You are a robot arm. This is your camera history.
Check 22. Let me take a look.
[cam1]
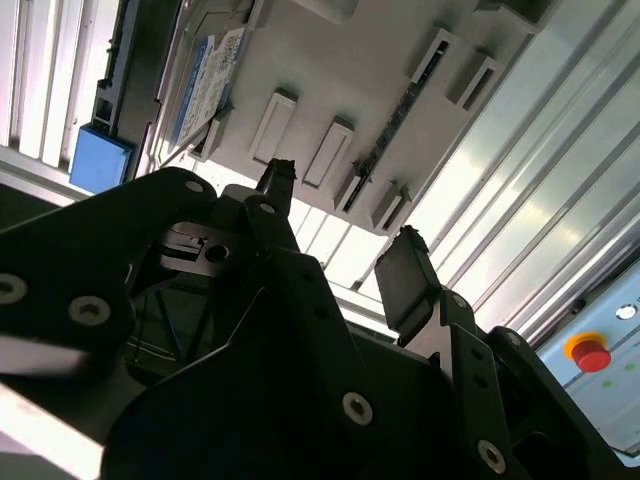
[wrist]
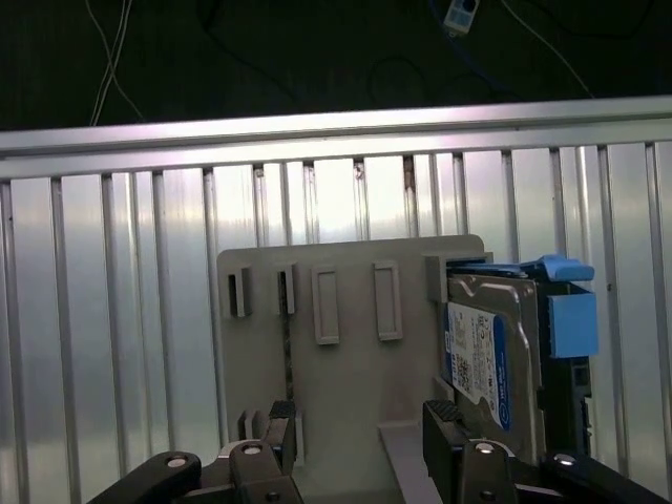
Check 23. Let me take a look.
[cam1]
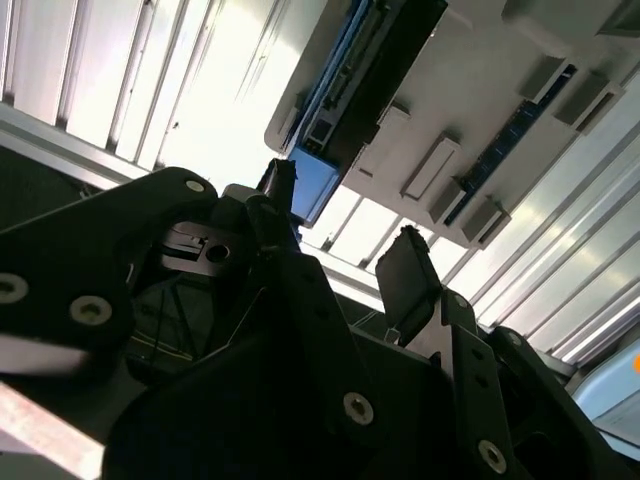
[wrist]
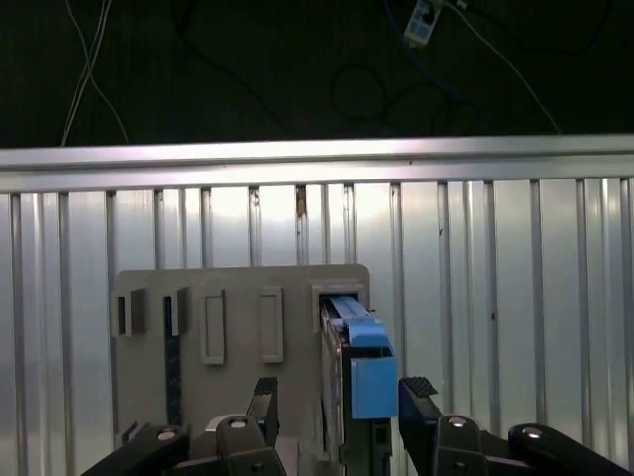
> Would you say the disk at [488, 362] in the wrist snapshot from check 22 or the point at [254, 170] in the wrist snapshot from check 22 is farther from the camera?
The point at [254, 170] in the wrist snapshot from check 22 is farther.
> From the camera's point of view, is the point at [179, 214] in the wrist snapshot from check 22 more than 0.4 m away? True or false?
false
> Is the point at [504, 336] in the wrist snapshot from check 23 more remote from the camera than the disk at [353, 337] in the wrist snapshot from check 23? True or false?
true
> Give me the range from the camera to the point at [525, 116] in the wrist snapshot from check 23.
Approximately 1.163 m.
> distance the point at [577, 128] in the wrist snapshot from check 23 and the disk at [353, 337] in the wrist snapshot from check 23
Best guess: 1.323 m.
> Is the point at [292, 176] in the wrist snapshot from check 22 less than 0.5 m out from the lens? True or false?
true
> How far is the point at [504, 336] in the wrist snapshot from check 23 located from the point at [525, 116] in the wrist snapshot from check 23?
It's about 1.058 m.
